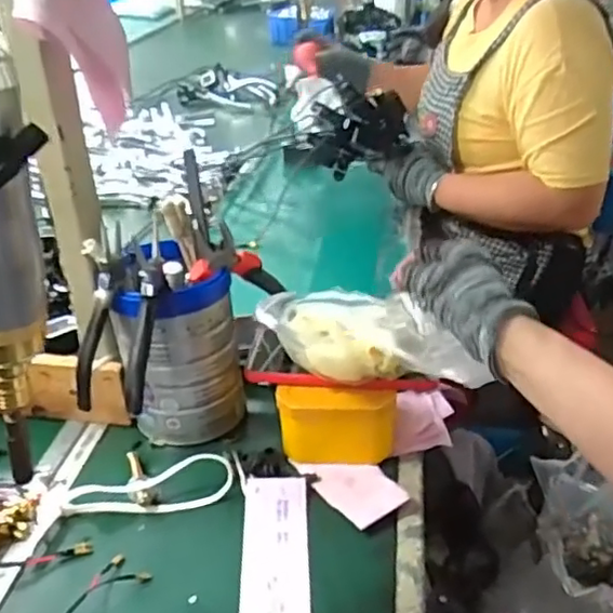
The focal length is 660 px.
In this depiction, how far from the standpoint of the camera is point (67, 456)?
1.918ft

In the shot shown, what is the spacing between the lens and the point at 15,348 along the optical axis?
33.8 centimetres

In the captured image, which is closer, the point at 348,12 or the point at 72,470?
the point at 72,470

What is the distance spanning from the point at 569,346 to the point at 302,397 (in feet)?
0.791

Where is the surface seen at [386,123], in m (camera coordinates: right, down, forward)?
(0.129, -0.289, 1.049)

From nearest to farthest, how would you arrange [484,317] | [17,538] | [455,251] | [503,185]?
[484,317]
[455,251]
[17,538]
[503,185]

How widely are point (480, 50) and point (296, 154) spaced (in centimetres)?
38.5

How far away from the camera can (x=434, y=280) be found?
0.426 m

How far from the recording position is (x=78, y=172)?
1.699 ft

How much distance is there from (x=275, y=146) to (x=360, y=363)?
843 mm

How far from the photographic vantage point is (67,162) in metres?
0.508

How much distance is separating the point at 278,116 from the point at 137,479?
4.357 feet

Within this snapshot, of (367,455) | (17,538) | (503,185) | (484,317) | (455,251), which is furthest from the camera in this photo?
(503,185)

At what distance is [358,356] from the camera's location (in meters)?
0.525

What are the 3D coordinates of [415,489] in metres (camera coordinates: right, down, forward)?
(0.092, 0.153, 0.536)

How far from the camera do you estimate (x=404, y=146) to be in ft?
3.437

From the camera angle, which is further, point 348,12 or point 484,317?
point 348,12

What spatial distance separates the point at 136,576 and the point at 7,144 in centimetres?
32.4

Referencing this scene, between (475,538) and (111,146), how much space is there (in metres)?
0.884

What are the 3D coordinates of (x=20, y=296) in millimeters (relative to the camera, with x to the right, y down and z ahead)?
(-133, -4, 324)

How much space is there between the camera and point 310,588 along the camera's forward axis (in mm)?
462

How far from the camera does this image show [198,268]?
555mm

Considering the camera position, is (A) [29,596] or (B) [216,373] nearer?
(A) [29,596]
